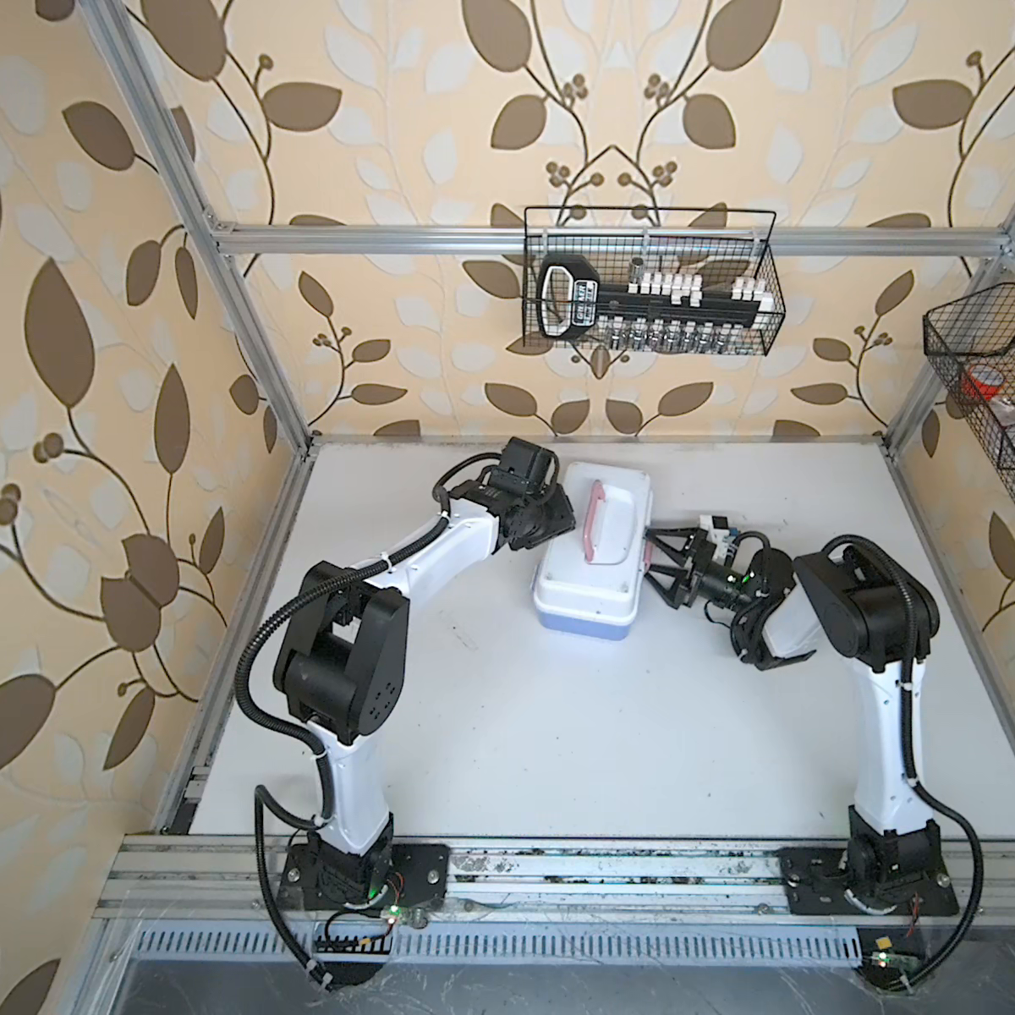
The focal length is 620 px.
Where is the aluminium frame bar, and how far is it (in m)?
(506, 243), 0.914 m
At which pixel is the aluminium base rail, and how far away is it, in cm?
(145, 880), 76.5 cm
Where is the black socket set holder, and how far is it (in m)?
(648, 310), 0.851 m
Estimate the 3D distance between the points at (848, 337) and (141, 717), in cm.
122.8
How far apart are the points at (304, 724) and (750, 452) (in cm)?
94.7
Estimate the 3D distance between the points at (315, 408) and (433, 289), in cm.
37.2
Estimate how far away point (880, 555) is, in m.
0.676
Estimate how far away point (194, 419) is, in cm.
91.9
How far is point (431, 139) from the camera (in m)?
0.845
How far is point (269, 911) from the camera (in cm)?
72.8
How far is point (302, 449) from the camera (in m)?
1.258
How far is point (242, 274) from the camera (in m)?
1.000
